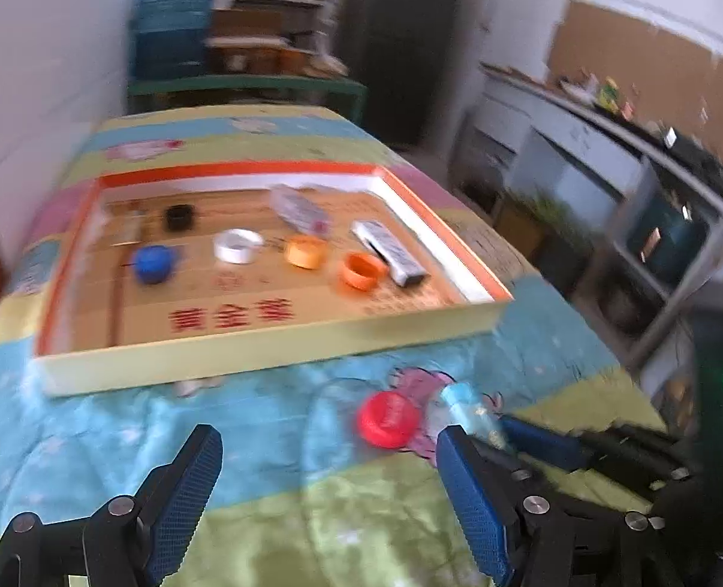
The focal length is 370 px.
What's the depth to point column 198, row 143 in inches?
Answer:
approx. 18.1 in
Distance of point column 460, row 257 relative to point column 341, row 90 in inches?
Answer:
approx. 43.9 in
distance from camera to point column 41, row 356 in inches?
Answer:
approx. 5.1 in
which is deeper point column 429, row 134 or point column 567, row 87
Answer:
point column 429, row 134
Compute the norm of the vector from point column 429, row 134 to point column 369, row 121. I need it in inches.
Answer:
approx. 20.1 in
Point column 341, row 90: less than 21 in from camera?
Answer:
nope
What's the depth of point column 369, row 121 in this frame in inches?
Answer:
approx. 87.1 in
8 in — is point column 460, row 257 closer than that to the camera?
Answer:
nope
